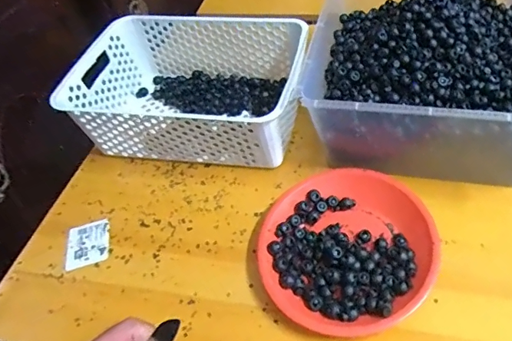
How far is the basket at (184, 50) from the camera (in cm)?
64.4
